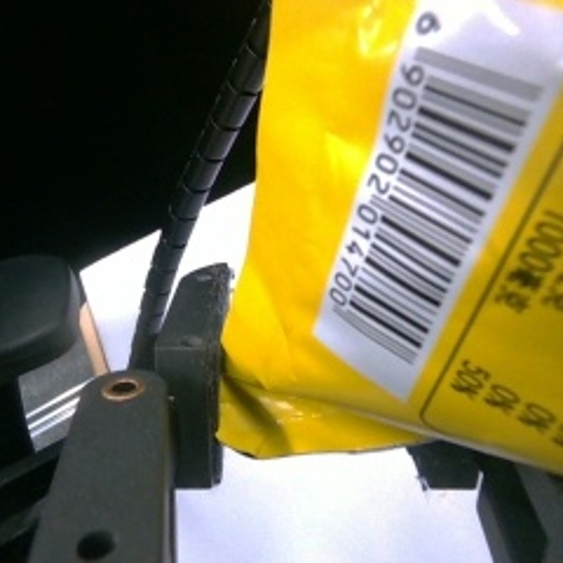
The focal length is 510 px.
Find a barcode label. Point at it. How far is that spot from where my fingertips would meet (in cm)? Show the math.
Where the fingertips would meet: pixel (304, 310), depth ≈ 11.2 cm
Barcode label: pixel (463, 111), depth ≈ 4.9 cm
Forward = object depth − fingertip depth = 4.9 − 11.2 = -6.3 cm
Right of the fingertips ≈ 1.0 cm
Down from the fingertips ≈ -2.3 cm
Straight-line distance = √(forward² + right² + down²) = √((-6.3)² + 1.0² + (-2.3)²) = 6.8 cm
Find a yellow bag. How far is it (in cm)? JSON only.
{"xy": [498, 299], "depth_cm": 5.2}
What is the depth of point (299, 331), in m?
0.071
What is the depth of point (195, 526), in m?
0.222
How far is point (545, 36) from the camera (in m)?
0.043
